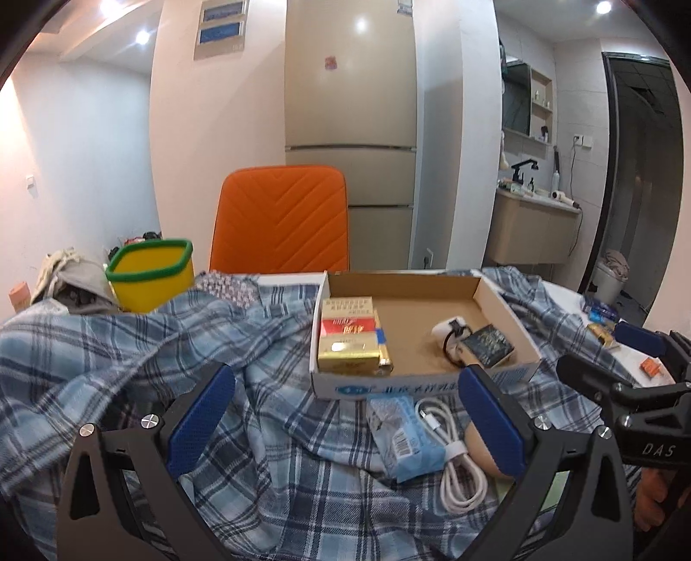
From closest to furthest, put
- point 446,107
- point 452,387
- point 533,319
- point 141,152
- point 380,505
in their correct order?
point 380,505, point 452,387, point 533,319, point 446,107, point 141,152

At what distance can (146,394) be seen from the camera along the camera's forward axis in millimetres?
142

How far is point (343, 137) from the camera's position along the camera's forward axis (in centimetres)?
87.4

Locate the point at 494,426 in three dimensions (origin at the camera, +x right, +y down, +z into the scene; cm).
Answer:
(5.2, 4.8, 7.2)

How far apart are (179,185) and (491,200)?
174.0cm

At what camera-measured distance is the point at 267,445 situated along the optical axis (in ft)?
0.60

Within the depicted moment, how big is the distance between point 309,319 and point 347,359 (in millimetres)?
119

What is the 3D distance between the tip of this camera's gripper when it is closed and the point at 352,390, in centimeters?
10.6

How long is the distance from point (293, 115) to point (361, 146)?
11.19 inches

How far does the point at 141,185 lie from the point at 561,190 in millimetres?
4146

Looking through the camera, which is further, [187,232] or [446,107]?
[187,232]

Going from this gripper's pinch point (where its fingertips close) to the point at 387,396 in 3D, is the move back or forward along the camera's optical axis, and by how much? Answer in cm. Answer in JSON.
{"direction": "forward", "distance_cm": 7.7}

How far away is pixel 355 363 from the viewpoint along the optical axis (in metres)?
0.23

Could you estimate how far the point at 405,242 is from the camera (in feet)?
3.67

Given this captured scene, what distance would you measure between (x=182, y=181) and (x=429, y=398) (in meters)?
1.66

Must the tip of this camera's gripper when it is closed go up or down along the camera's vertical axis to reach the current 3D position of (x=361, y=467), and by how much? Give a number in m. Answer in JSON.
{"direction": "down", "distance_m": 0.098}

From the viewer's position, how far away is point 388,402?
0.20 metres

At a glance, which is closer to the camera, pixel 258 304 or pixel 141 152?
pixel 258 304

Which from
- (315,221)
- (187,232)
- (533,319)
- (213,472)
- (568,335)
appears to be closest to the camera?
(213,472)

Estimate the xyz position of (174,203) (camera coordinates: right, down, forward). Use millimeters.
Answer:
(-1045, -522, 1336)

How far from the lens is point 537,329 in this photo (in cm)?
29.7

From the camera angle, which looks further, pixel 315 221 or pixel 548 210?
pixel 548 210

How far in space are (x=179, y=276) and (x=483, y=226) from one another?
131.9 centimetres

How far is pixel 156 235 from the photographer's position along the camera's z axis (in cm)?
231.3

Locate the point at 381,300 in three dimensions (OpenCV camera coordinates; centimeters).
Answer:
(5.2, 1.8, 37.2)

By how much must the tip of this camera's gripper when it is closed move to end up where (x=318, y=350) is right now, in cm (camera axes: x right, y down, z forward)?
(-2.3, 2.1, 10.4)

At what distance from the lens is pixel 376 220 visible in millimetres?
1053
